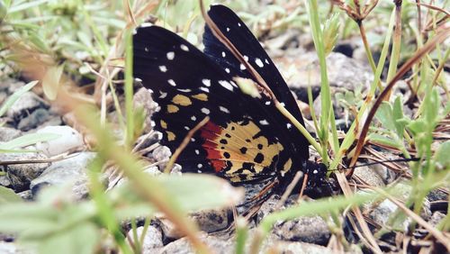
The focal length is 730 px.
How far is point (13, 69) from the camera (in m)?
0.255
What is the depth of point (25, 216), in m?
0.115
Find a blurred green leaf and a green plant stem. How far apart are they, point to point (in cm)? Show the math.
Blurred green leaf: at (180, 195), depth ≈ 11.7 cm
Green plant stem: at (368, 100), depth ≈ 18.0 cm
Offset in the image plane ≈ 4.6 cm
Depth offset = 18.0 - 11.7 = 6.3 cm
Total distance = √(offset in the image plane² + depth offset²) = √(4.6² + 6.3²) = 7.8 cm
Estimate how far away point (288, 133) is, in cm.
18.4
